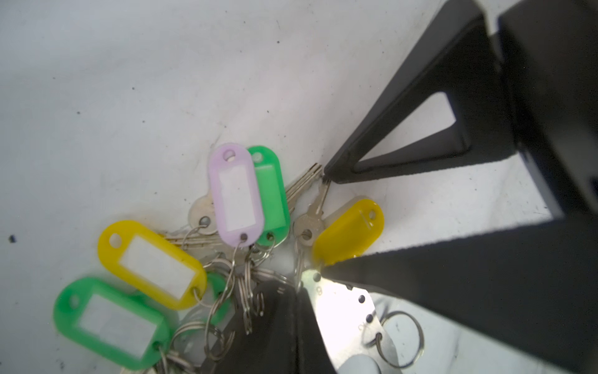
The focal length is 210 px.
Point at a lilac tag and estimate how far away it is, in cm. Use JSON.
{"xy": [233, 182], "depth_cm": 10.4}
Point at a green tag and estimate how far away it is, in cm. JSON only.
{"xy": [104, 318], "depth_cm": 8.8}
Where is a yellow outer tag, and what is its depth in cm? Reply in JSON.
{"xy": [148, 262], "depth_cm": 9.2}
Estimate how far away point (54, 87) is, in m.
0.101
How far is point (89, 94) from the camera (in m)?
0.103
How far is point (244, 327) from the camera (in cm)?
9.6
